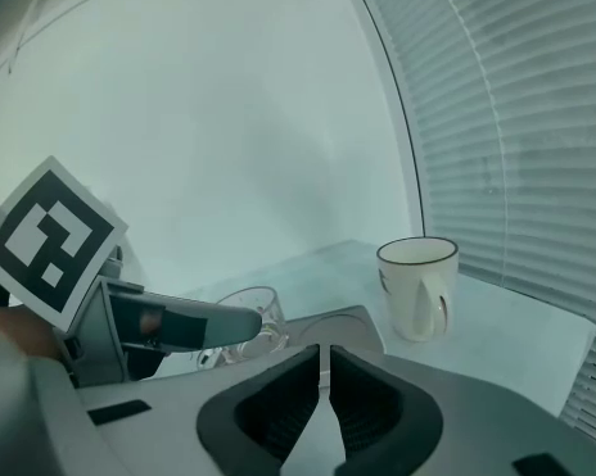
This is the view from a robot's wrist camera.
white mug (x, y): (418, 289)
